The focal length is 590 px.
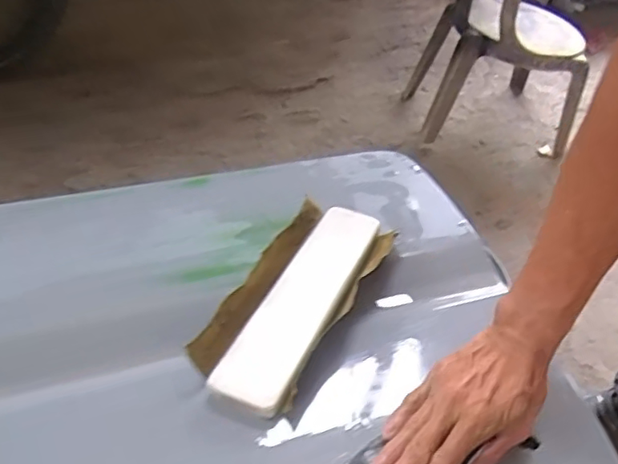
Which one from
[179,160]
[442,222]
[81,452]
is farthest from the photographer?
[179,160]

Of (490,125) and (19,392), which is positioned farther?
(490,125)

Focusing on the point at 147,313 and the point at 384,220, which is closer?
the point at 147,313

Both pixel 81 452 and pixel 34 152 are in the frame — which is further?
pixel 34 152

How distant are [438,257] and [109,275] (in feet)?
1.095

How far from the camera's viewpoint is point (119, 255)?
0.619 meters

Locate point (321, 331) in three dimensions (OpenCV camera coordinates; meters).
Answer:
(0.013, 0.088, 0.525)

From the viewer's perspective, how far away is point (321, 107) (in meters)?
1.884

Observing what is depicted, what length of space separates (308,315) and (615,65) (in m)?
0.328

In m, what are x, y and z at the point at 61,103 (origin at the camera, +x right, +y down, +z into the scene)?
(-0.710, -0.372, 1.809)

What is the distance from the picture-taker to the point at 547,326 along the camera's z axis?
454mm

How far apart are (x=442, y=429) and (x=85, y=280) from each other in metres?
0.365

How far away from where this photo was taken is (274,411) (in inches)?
18.87

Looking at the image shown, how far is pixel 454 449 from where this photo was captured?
1.436 feet

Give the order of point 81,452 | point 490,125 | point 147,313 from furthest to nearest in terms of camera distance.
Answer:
1. point 490,125
2. point 147,313
3. point 81,452

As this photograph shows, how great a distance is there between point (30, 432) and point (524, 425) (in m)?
0.389

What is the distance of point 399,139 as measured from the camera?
1760 mm

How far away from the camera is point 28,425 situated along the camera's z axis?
49.2 centimetres

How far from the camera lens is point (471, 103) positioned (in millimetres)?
1928

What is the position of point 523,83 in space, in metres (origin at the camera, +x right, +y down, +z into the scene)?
(0.749, -0.517, 1.969)

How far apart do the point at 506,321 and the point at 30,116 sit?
1.658 m

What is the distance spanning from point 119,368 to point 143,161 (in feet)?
3.917

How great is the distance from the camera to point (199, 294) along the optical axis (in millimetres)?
582
